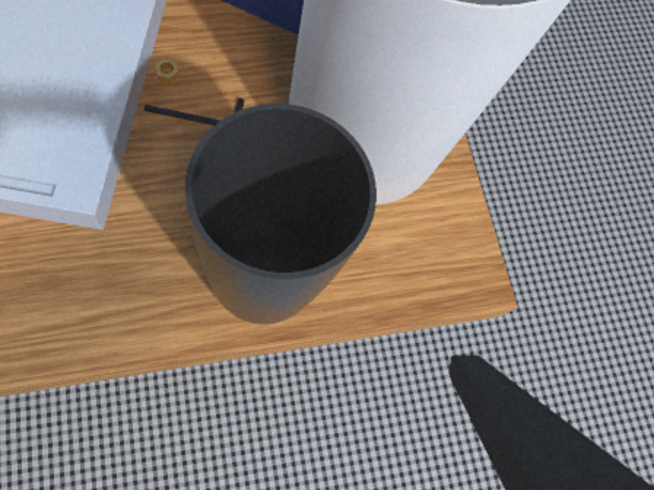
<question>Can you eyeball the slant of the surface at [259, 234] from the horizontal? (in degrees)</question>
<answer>0 deg</answer>
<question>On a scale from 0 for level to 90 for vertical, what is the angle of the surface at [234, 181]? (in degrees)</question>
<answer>87 deg</answer>
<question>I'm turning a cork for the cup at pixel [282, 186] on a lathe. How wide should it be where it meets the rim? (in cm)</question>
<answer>6.9 centimeters</answer>
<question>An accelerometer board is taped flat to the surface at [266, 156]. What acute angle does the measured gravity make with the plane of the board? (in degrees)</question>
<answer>2 deg</answer>
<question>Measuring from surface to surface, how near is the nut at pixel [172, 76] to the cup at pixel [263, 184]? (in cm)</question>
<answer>10.4 centimeters</answer>
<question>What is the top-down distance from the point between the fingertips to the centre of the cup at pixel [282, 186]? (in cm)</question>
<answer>8.2 centimeters</answer>
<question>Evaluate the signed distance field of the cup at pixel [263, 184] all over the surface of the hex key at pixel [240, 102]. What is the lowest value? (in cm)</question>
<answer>6.0 centimeters</answer>
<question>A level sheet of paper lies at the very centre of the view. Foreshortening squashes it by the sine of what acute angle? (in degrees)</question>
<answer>69 deg</answer>
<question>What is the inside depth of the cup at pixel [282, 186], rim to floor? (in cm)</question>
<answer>11.2 centimeters</answer>
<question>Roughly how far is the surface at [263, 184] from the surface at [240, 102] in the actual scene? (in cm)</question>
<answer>8.9 centimeters</answer>
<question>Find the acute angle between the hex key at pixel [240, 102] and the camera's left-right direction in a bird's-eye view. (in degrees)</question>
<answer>9 deg</answer>
